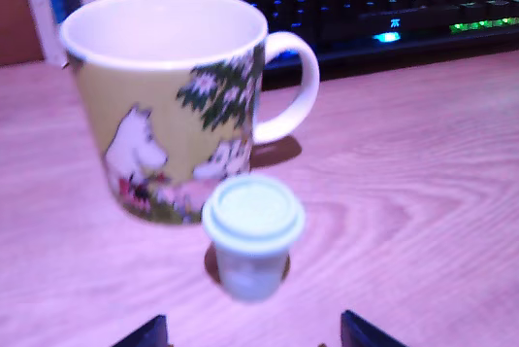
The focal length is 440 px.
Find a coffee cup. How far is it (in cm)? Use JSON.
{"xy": [175, 100], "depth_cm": 15.6}
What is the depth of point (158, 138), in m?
0.17
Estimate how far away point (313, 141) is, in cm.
25.9
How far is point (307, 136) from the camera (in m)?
0.26
